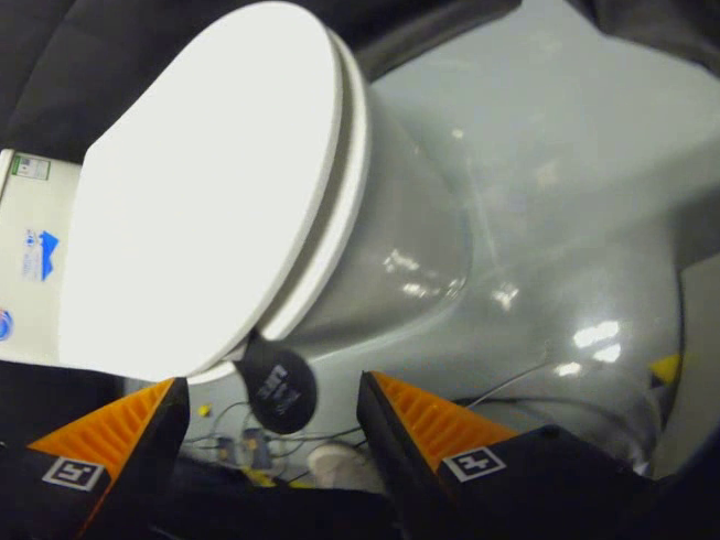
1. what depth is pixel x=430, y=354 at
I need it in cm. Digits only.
43.1
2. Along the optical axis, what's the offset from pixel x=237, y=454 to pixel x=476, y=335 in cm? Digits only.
-19.4
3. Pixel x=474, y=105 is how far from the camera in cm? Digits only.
42.2
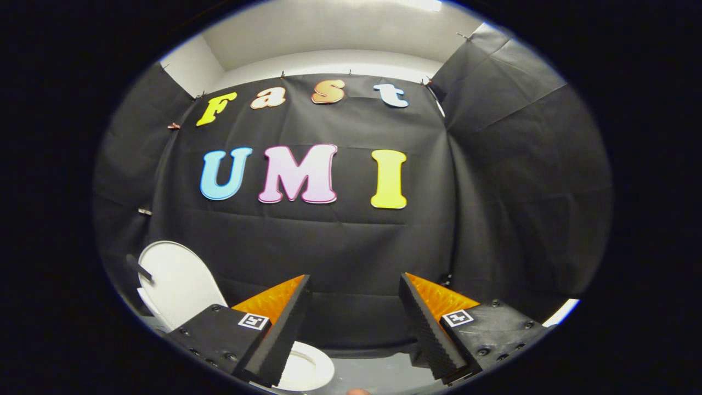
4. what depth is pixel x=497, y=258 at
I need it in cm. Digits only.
56.2
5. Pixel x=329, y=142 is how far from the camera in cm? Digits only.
81.5
